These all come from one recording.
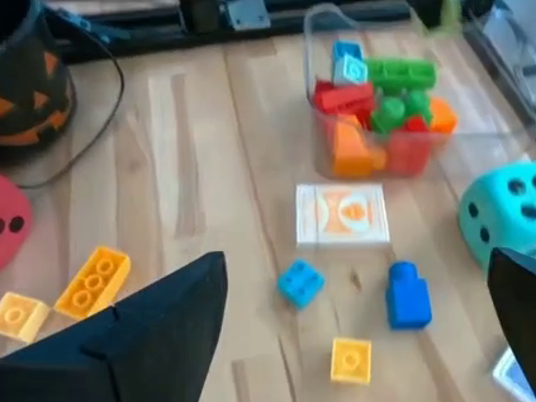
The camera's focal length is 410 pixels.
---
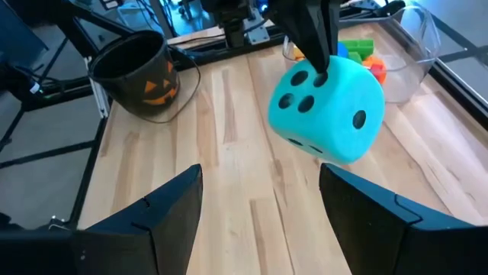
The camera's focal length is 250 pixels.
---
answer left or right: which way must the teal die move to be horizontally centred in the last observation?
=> left
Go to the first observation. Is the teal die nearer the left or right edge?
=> right
